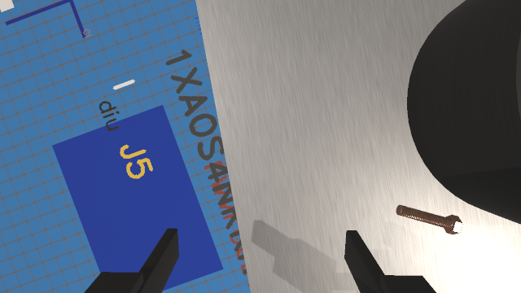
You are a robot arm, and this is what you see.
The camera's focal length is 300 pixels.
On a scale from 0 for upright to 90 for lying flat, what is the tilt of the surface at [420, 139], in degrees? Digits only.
2
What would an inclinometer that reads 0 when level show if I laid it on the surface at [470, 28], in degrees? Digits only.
89
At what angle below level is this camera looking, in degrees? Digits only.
89
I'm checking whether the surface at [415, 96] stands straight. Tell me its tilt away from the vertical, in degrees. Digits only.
2
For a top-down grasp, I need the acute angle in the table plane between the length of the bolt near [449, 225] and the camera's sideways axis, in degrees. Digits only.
15
